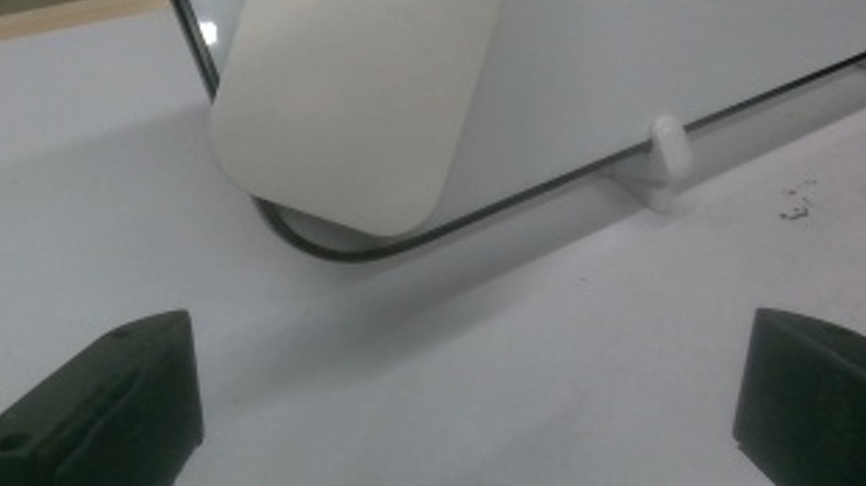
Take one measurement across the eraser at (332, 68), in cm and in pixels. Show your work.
Physical size ≈ 6.0 cm
Opposite edges: (234, 38), (467, 109)
Apparent size = sqrt((467 - 234)^2 + (109 - 38)^2) = 244 px
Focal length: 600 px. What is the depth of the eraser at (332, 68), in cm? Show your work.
Distance from the camera = focal length * physical size / apparent size = 600 * 6.0 / 244 = 14.8 cm
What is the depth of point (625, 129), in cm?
21.0
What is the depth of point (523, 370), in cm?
18.6
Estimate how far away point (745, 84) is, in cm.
22.9
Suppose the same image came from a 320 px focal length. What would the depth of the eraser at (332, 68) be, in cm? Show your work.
Distance from the camera = focal length * physical size / apparent size = 320 * 6.0 / 244 = 7.9 cm
